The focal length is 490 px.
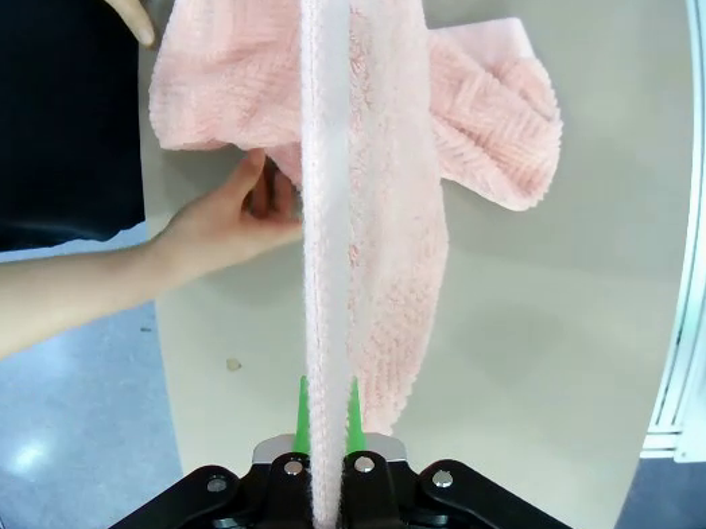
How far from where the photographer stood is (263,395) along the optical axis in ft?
1.856

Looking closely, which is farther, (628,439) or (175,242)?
(628,439)

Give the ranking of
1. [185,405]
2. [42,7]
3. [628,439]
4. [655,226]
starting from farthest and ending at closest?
1. [185,405]
2. [628,439]
3. [655,226]
4. [42,7]

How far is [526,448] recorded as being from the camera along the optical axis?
0.513 m

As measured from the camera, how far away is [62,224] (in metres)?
0.459

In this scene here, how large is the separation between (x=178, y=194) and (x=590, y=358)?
19.28 inches

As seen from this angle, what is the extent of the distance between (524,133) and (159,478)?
198.1cm

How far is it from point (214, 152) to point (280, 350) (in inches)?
9.18

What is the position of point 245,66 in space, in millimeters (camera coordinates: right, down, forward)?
(-85, -160, 366)

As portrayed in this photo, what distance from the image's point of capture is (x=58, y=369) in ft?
5.857

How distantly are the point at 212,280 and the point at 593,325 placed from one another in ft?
1.382

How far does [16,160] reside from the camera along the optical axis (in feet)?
1.202

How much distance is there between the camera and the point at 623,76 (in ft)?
1.319

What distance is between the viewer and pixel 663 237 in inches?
16.88

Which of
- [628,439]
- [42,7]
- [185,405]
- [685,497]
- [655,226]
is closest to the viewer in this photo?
[42,7]

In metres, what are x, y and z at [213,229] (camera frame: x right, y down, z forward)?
(-0.120, -0.031, 0.409)

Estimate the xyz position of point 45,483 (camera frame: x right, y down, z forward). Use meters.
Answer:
(-1.620, 1.160, 2.035)

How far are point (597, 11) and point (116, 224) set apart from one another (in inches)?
22.98

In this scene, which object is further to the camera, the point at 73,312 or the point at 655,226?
the point at 655,226

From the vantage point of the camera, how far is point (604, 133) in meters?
0.420

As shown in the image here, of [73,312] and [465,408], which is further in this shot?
[465,408]

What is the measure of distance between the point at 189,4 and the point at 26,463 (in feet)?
8.674

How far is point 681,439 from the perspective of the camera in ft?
1.979
